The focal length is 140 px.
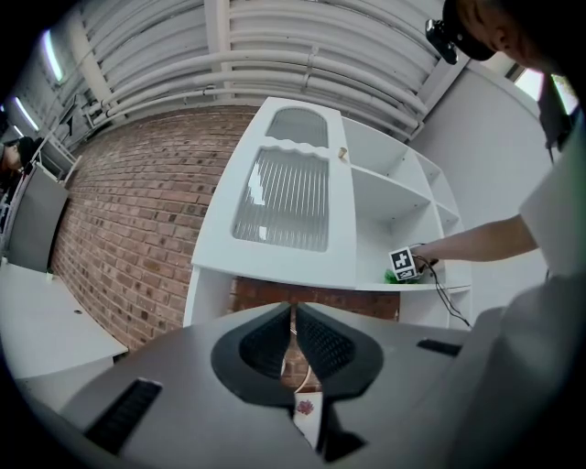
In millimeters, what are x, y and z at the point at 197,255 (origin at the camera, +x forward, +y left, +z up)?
(213, 165, -36)

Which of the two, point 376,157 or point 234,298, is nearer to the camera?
point 234,298

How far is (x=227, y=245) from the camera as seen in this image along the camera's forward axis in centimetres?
22.7

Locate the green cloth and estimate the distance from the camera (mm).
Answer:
(390, 276), 484 mm

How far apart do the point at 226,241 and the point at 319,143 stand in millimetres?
354

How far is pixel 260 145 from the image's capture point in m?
0.31

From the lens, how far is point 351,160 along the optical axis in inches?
25.46

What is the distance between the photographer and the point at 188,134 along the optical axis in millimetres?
732

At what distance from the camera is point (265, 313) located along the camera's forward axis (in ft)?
0.29

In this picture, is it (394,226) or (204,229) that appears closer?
(204,229)

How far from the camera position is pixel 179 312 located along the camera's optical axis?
1.399 ft

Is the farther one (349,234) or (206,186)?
(206,186)

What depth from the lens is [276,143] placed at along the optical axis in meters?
0.32

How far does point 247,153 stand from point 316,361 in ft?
1.26

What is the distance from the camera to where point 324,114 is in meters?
0.41

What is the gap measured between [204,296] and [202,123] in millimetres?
1239

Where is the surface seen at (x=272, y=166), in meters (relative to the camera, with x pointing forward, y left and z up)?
(0.304, 0.046, 0.160)

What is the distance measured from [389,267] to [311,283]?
51.6 centimetres
